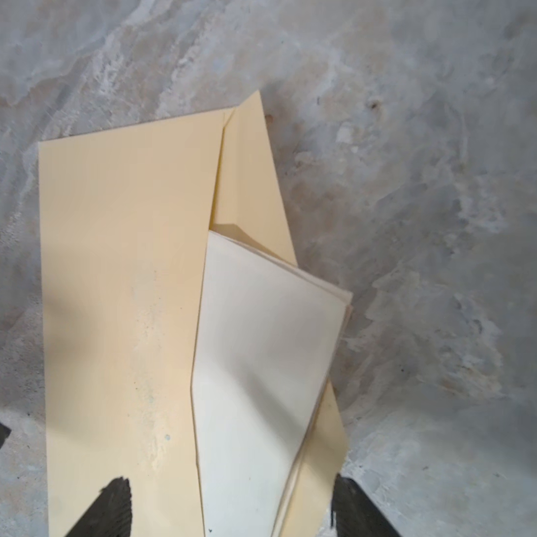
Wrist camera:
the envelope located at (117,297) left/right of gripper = left
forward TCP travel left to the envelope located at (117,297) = 3.4 inches
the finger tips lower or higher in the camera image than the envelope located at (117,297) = lower
